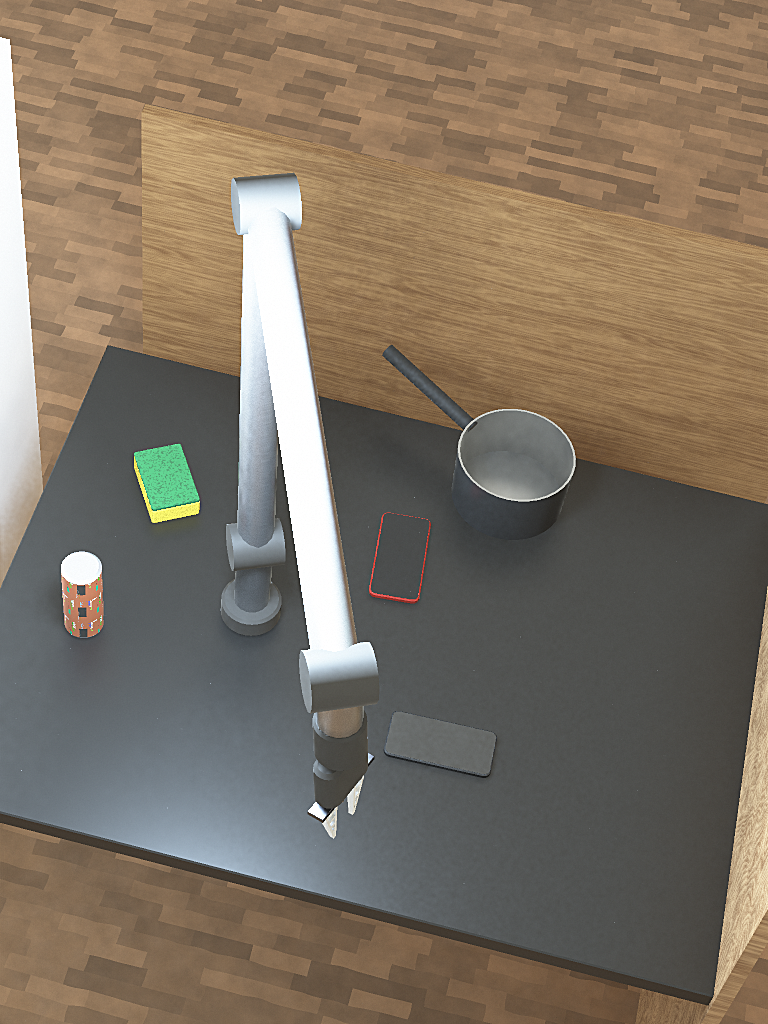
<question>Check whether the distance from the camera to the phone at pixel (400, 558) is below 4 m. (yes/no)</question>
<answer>yes</answer>
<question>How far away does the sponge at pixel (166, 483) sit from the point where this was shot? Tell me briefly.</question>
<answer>I'd estimate 2.7 m.</answer>
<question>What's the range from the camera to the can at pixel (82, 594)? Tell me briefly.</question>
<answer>Close to 2.5 m.</answer>
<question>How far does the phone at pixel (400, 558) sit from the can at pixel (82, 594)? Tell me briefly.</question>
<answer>Just about 0.5 m.</answer>
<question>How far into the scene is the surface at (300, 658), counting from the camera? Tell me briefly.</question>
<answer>Its depth is about 1.9 m.</answer>
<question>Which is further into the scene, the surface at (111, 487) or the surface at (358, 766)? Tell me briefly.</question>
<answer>The surface at (111, 487) lies farther out.</answer>
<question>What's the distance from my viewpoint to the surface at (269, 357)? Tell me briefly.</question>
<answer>2.0 m or so.</answer>
